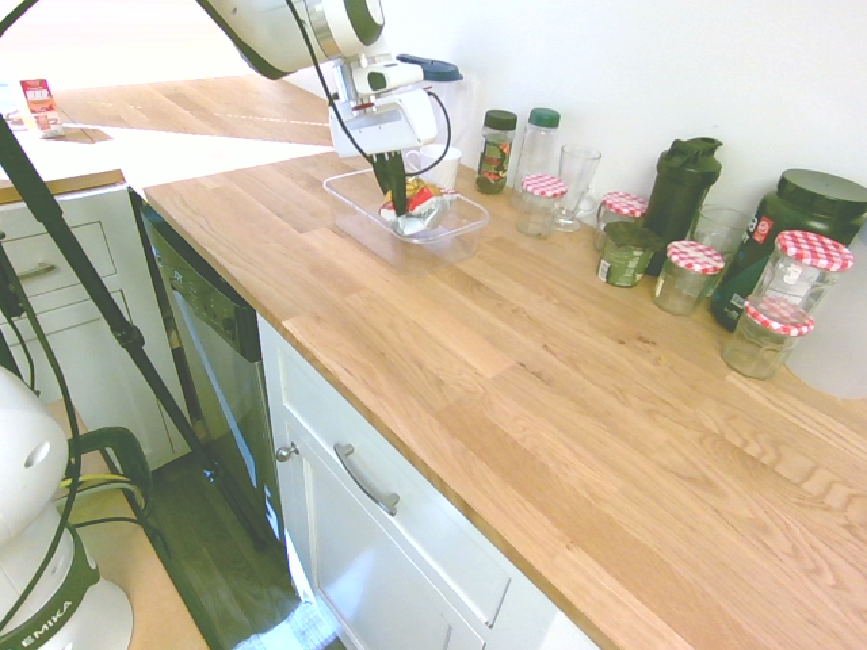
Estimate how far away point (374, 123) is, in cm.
75.5
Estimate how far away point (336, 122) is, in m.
0.810
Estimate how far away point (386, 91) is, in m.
0.702
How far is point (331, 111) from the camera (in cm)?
80.8
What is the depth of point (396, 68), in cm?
69.7
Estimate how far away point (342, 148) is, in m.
0.828
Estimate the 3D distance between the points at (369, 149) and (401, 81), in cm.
12.7
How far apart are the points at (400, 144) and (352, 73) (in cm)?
10.9
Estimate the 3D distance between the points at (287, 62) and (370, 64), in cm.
11.4
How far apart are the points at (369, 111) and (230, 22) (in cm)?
22.4
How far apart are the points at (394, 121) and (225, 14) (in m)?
0.243
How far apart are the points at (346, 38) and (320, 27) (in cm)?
3.1
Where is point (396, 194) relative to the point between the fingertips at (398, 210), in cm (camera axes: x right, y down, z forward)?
-0.2, -1.9, -2.6
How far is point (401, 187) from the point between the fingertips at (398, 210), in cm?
3.8
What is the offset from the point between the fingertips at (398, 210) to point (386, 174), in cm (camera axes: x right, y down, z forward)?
-1.6, -4.8, -3.4
